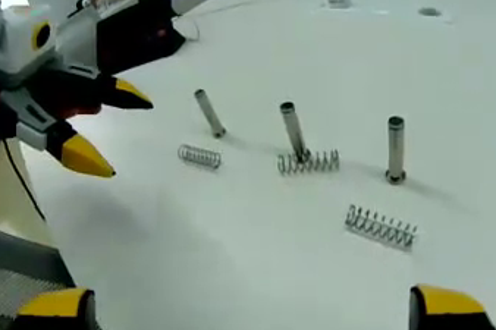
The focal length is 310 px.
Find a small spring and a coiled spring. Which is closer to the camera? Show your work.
Small spring: at (322, 162), depth ≈ 26.4 cm
Coiled spring: at (363, 223), depth ≈ 20.3 cm
Comparison: 20.3 < 26.4
Closer: coiled spring
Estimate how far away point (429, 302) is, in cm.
8.8
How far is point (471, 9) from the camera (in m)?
0.392
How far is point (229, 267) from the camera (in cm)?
21.7
